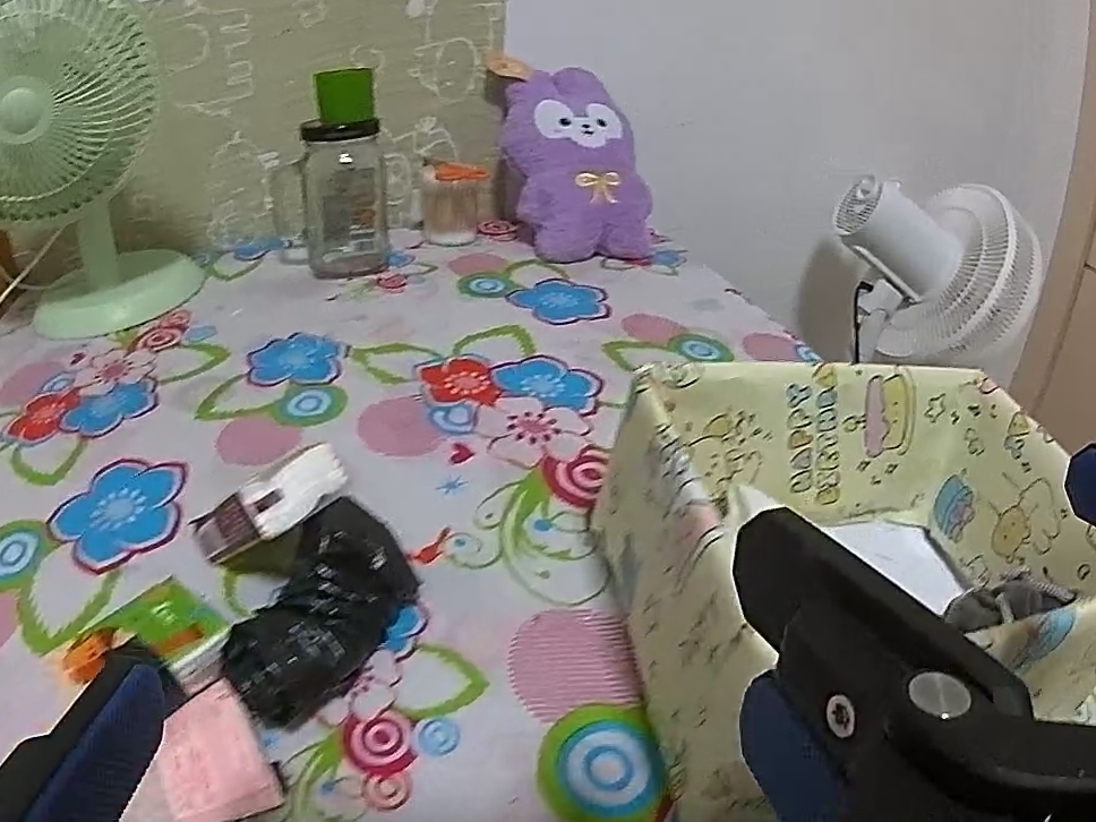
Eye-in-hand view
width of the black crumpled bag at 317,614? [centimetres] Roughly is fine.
4 centimetres.
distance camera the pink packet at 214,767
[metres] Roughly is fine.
0.22 metres.
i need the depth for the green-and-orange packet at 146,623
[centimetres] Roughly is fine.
25 centimetres.
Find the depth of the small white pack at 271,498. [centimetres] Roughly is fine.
27 centimetres.
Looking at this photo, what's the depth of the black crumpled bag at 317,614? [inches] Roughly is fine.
10 inches.
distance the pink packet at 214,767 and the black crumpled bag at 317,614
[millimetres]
70 millimetres.
